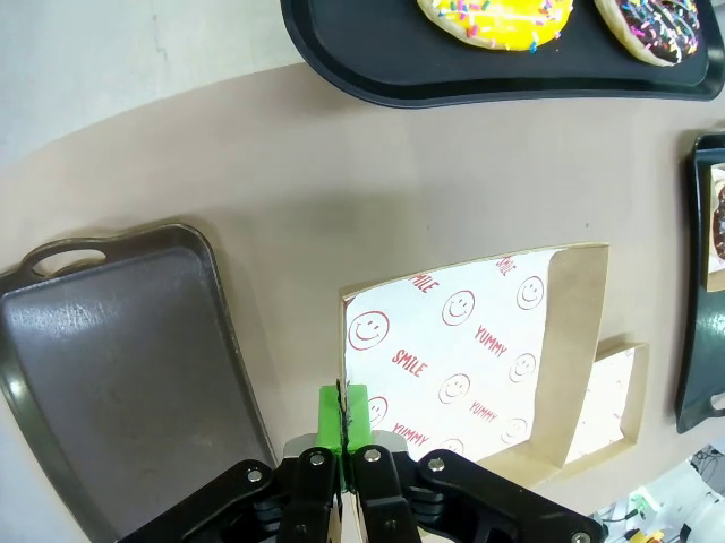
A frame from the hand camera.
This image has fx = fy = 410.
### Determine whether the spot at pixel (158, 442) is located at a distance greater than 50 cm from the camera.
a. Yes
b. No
b

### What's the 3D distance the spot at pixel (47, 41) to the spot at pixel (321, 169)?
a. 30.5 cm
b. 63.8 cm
a

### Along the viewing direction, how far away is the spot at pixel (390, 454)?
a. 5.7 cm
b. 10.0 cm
b

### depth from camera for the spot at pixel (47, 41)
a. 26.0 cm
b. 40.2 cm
a

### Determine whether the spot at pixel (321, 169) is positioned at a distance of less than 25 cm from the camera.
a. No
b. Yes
a

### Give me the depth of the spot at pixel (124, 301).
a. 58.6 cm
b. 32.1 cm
b

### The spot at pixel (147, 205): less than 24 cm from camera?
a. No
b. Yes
a

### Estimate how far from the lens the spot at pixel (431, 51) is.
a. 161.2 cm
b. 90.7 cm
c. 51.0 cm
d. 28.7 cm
d

